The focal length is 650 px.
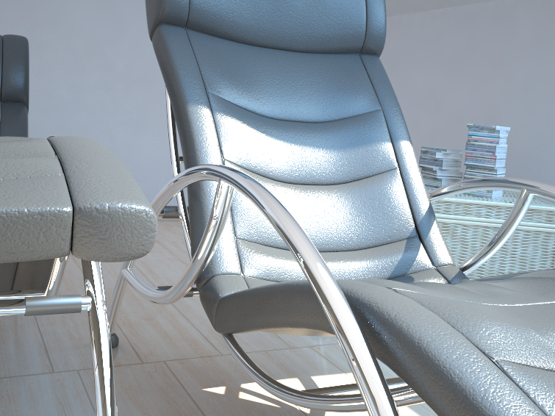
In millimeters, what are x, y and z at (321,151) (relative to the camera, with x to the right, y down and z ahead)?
(119, -153, 1743)

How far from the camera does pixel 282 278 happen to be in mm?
1480

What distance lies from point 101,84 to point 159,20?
2434 millimetres

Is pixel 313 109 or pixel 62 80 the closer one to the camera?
pixel 313 109

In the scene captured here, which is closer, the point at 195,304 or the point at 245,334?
the point at 245,334

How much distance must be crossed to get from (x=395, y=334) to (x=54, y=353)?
1492mm

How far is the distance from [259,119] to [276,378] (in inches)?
30.3

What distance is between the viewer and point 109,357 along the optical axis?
3.59 feet

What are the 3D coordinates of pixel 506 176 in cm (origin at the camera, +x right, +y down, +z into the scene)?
(124, -17, 349)

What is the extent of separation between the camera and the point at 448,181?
2765mm

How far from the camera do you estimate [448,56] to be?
3.92m

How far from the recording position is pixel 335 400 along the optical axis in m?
0.94

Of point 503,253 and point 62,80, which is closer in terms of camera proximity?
point 503,253

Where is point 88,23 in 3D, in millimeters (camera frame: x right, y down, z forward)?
(-1127, -1101, 3925)

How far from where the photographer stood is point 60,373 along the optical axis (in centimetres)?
186

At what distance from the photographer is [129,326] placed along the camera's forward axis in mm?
2278

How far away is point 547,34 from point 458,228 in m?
1.41

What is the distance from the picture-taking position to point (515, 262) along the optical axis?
2483 millimetres

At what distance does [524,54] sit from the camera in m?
3.38

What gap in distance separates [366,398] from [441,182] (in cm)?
211

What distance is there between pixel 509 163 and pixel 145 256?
198 cm

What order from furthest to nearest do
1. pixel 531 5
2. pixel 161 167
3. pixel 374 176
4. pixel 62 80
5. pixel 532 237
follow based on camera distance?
pixel 161 167 > pixel 62 80 > pixel 531 5 > pixel 532 237 > pixel 374 176

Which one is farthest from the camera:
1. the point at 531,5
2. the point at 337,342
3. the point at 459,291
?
the point at 531,5
